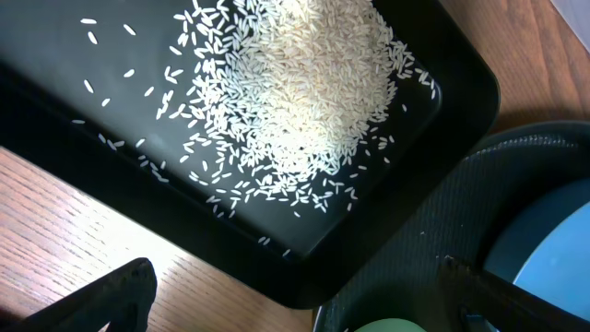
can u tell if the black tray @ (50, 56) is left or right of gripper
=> Left, no doubt.
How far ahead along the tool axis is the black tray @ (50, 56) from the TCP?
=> 0.096 m along the approach axis.
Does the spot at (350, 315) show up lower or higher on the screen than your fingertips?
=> The spot at (350, 315) is lower in the camera image.
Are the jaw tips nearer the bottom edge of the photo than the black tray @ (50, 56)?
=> Yes.
